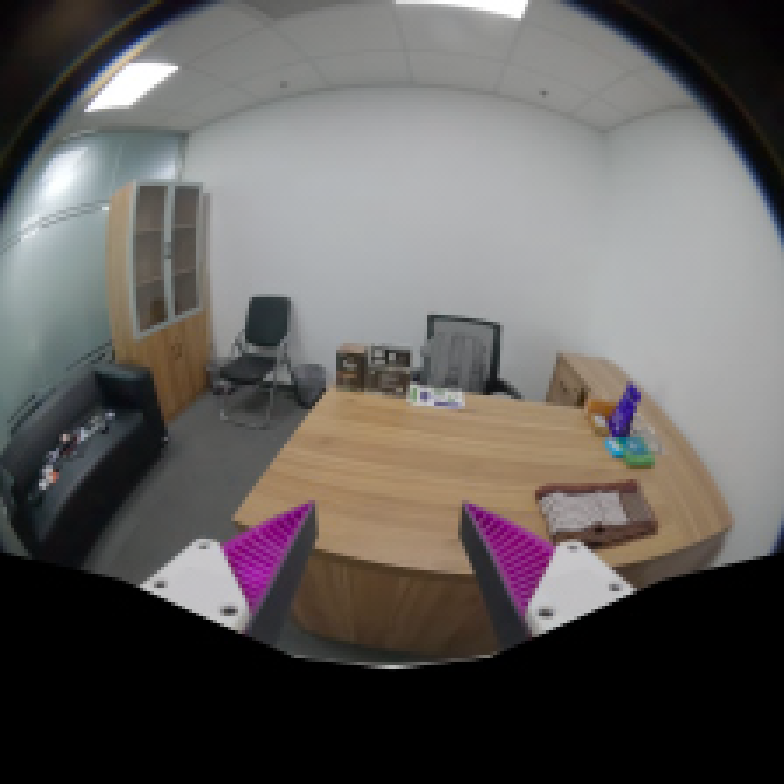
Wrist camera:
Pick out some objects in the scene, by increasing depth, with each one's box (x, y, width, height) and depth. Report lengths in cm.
1. brown fabric basket: [536, 480, 122, 70], 59.7 cm
2. green packet: [620, 438, 34, 31], 75.4 cm
3. brown cardboard box: [336, 343, 32, 49], 100.9 cm
4. brown cardboard box: [364, 368, 46, 28], 102.8 cm
5. black office chair: [413, 315, 109, 84], 149.0 cm
6. wooden cabinet: [546, 354, 46, 52], 152.2 cm
7. gray trash bin: [290, 364, 36, 46], 224.3 cm
8. black office chair: [220, 298, 70, 132], 236.3 cm

